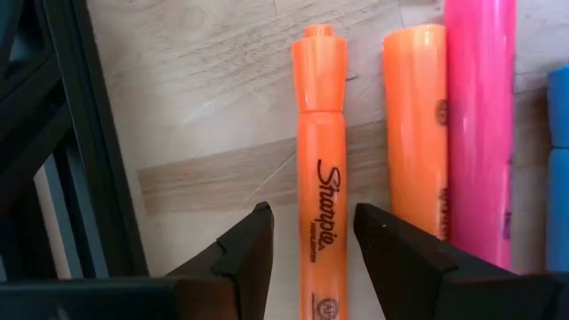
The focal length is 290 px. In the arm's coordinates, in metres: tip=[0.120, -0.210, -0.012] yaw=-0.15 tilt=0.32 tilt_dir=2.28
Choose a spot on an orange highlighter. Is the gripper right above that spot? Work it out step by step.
Orange highlighter: pixel (321, 169)
Where the gripper would land: (313, 213)
Offset right in the image ≈ 0.004 m
Offset up in the image ≈ 0.020 m
Image right, in the arm's axes = (cos(yaw), sin(yaw)) = (cos(-0.15), sin(-0.15)) = (0.989, -0.149)
Image up, in the arm's axes = (-sin(yaw), cos(yaw)) = (0.149, 0.989)
Move = offset right × image right + offset up × image up = 0.004 × (0.989, -0.149) + 0.020 × (0.149, 0.989) = (0.007, 0.019) m
Goal = tip + move = (0.120, -0.210) + (0.007, 0.019) = (0.127, -0.191) m
Distance to move = √(0.007² + 0.019²) = 0.02025 m
Lined up (within 0.02 m)? 0.02025 ≥ 0.02, so no
